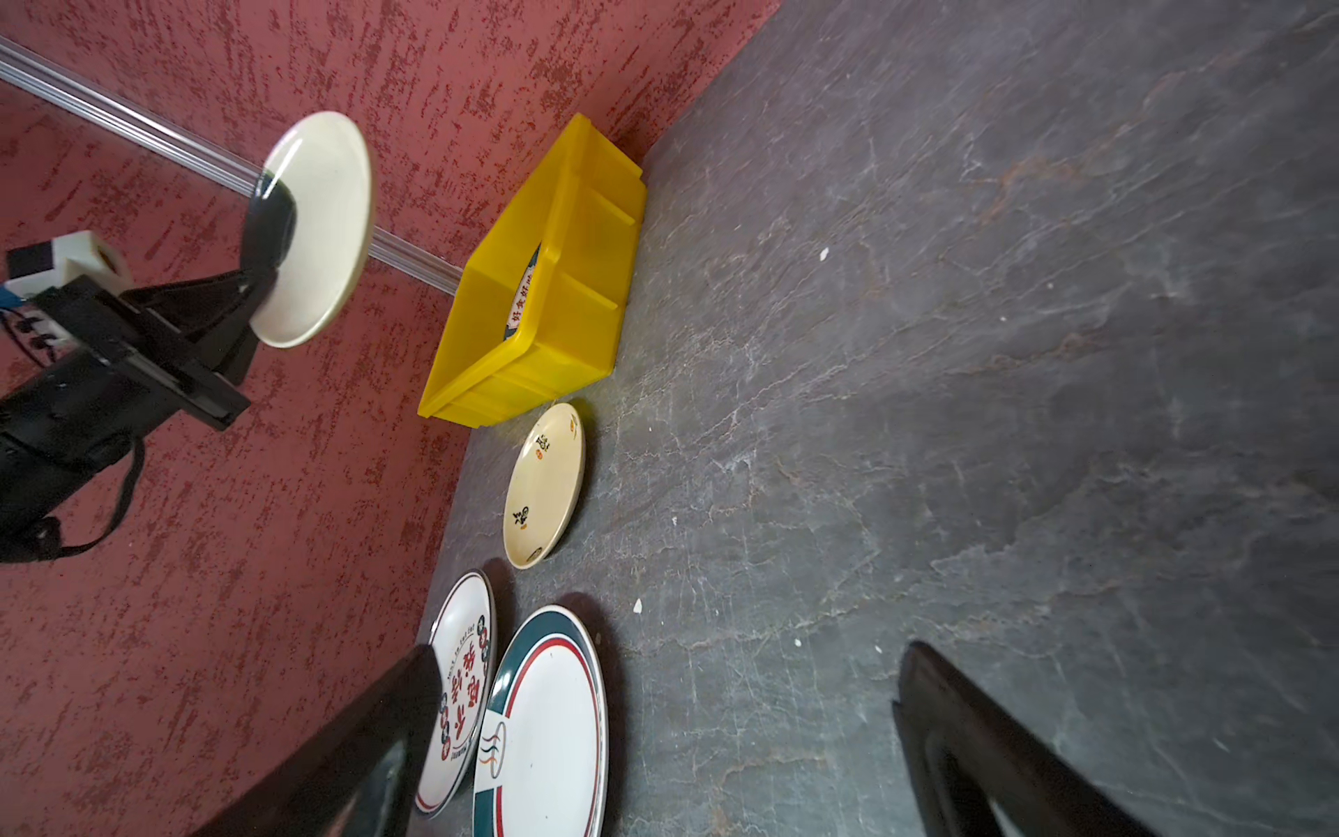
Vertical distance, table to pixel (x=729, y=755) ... 0.0 centimetres.
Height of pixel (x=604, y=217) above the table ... 4.8 centimetres.
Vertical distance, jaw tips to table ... 13.5 centimetres.
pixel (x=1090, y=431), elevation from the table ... 0.0 centimetres.
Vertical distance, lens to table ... 20.4 centimetres.
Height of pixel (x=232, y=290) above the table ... 27.6 centimetres.
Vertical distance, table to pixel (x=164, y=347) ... 28.8 centimetres.
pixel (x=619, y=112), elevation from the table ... 3.9 centimetres.
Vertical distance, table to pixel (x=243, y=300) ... 26.7 centimetres.
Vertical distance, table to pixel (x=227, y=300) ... 27.5 centimetres.
